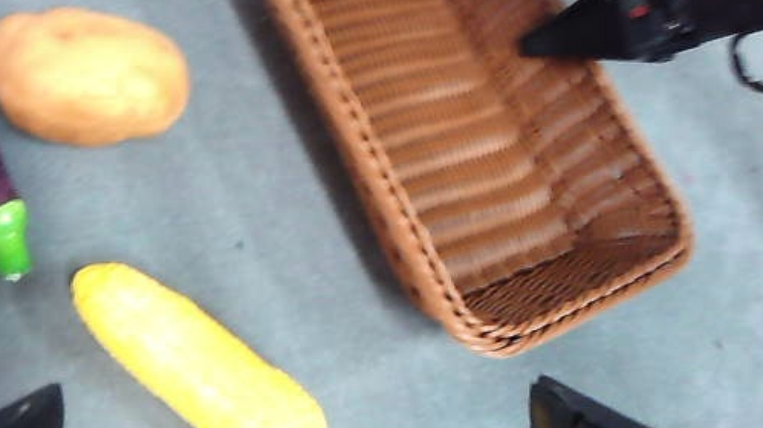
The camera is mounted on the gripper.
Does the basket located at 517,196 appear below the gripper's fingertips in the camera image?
Nope

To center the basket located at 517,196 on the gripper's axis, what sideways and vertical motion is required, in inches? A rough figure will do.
Right by 6 in / down by 2 in

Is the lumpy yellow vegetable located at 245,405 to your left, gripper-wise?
Yep

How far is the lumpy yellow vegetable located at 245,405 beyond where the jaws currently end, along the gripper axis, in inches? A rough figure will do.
5 in

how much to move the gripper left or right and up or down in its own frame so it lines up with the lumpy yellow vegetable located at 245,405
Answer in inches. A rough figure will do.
Left by 1 in / down by 3 in

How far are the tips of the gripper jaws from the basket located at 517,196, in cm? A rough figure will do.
36 cm

